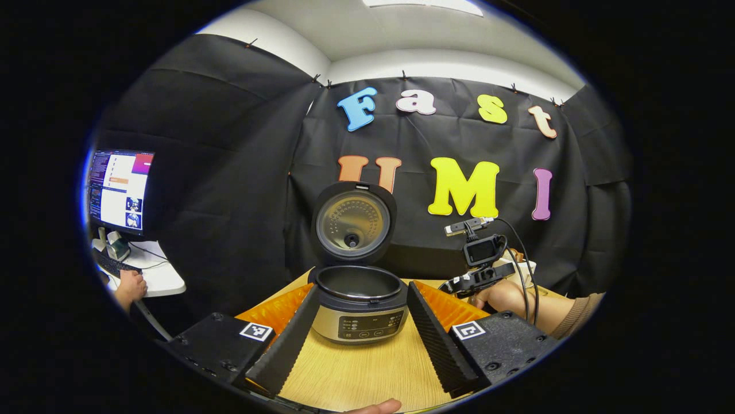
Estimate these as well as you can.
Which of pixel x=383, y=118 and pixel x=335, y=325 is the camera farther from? Pixel x=383, y=118.
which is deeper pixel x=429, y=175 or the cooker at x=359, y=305 Pixel x=429, y=175.
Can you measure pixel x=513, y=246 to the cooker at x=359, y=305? ~734 mm.
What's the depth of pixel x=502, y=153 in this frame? ~618 mm.
